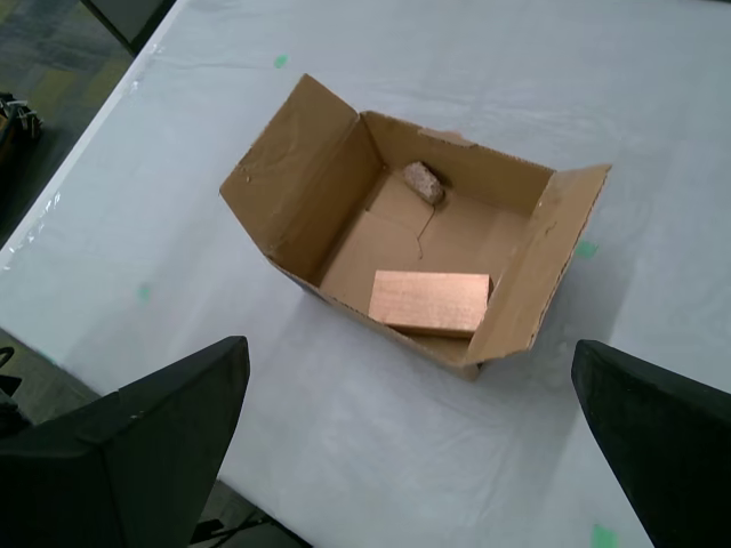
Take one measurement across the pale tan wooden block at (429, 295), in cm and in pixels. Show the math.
Physical size ≈ 6.4 cm
Edges: (428, 332), (430, 273)
Apparent size = √((430 - 428)² + (332 - 273)²) = 59 px
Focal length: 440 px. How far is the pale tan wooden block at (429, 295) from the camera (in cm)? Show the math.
Depth = focal length · physical size / apparent size = 440 · 6.4 / 59 = 47.7 cm
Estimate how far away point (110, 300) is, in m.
0.659
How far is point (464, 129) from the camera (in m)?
0.585
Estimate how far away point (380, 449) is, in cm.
46.7
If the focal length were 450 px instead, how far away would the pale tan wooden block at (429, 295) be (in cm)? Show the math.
Depth = focal length · physical size / apparent size = 450 · 6.4 / 59 = 48.8 cm
